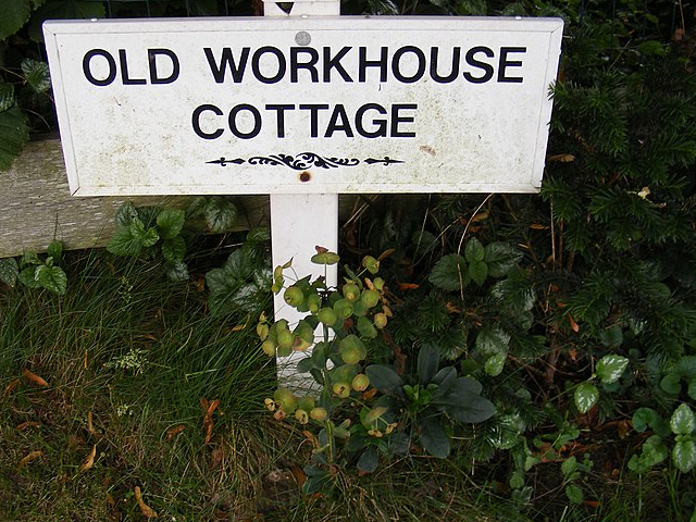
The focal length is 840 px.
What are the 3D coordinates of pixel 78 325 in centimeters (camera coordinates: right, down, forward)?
(-73, 18, 225)

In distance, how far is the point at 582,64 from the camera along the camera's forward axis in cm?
194

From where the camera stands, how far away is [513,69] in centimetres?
169

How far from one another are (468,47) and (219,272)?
96 centimetres

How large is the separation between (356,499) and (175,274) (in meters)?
0.80

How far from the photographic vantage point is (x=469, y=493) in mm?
2044

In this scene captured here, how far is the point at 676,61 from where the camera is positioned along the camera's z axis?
1964 mm

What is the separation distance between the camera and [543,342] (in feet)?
6.60

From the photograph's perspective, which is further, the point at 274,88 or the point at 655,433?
the point at 655,433

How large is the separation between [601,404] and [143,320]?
1.22m

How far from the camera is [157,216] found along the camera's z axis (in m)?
2.27

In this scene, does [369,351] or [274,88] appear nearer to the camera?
[274,88]

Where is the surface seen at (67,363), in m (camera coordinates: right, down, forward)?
(-0.74, 0.27, 2.19)

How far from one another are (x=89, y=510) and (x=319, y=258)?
854 millimetres

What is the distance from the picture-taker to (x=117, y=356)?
2.21 m

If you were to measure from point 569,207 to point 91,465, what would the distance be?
1294 mm

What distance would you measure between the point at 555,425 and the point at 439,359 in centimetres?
42

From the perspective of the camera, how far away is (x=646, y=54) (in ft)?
7.03

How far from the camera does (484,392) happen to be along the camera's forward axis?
2026 mm

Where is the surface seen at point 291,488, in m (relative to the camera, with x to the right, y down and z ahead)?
(-0.14, 0.56, 2.06)
